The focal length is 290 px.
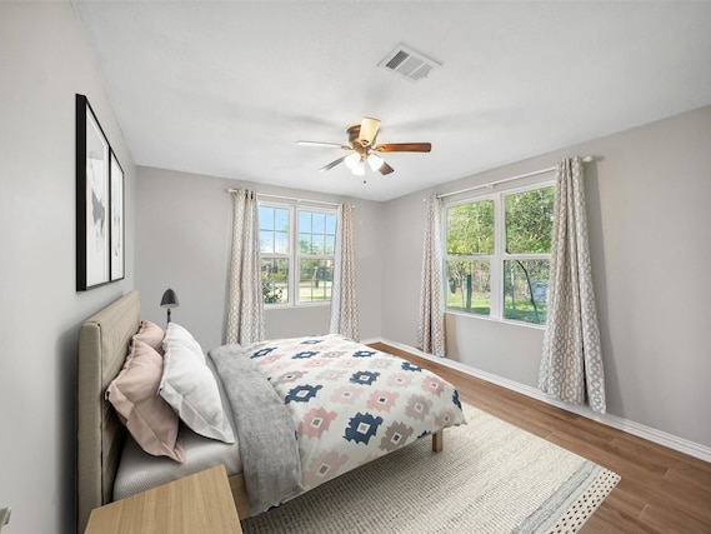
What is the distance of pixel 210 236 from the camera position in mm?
3511

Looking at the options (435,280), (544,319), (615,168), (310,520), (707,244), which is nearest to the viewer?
(310,520)

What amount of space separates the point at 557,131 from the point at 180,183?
3790mm

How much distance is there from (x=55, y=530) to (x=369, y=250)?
4226mm

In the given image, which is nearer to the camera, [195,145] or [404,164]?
[195,145]

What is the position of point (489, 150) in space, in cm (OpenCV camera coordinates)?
(127, -111, 289)

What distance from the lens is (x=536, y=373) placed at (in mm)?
3054

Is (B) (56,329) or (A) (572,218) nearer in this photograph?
(B) (56,329)

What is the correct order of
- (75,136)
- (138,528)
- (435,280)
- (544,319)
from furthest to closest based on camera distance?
(435,280) > (544,319) > (75,136) > (138,528)

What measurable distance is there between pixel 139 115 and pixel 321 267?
111 inches

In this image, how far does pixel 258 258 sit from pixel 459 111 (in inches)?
107

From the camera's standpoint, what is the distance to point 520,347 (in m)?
3.20

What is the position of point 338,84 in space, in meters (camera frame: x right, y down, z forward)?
(-0.11, -1.11, 1.79)

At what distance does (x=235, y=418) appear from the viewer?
1.51 meters

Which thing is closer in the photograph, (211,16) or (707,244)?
(211,16)

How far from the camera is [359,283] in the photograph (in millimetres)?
4735

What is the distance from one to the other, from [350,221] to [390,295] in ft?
4.47

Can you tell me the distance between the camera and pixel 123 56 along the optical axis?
1.50 m

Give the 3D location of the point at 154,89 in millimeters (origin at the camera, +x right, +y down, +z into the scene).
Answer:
(-1271, -1116, 1789)

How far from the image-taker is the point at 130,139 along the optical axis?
248cm

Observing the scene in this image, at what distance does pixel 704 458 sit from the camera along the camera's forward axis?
2.17m

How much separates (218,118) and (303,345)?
6.42 ft

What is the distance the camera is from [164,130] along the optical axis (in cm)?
234
